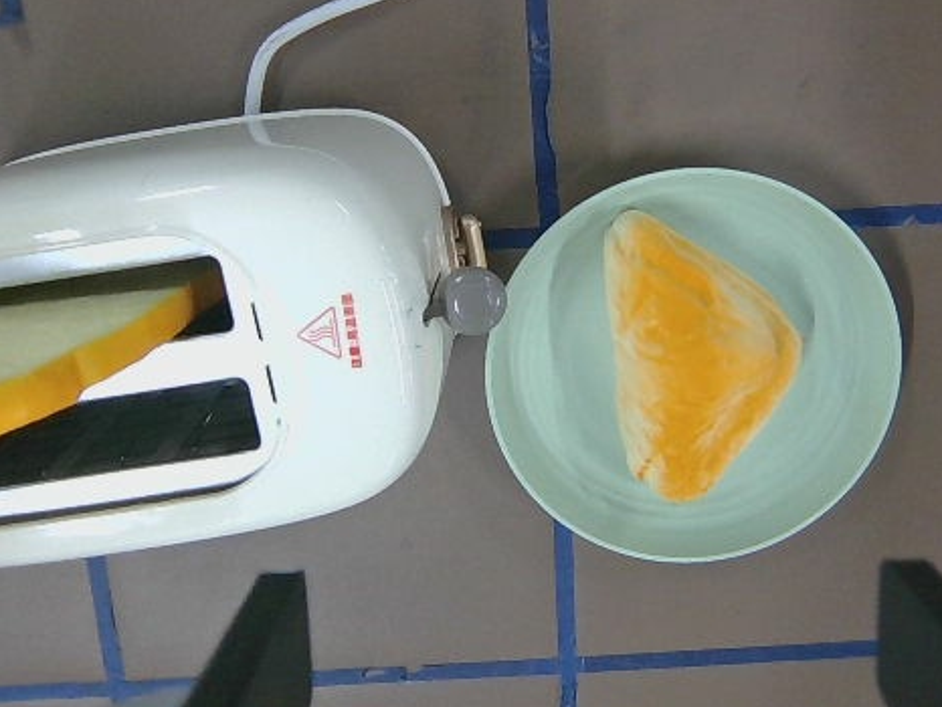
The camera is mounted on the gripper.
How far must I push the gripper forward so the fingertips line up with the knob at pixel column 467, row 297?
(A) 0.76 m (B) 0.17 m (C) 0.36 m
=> B
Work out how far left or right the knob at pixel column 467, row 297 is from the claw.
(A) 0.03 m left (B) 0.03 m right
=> A
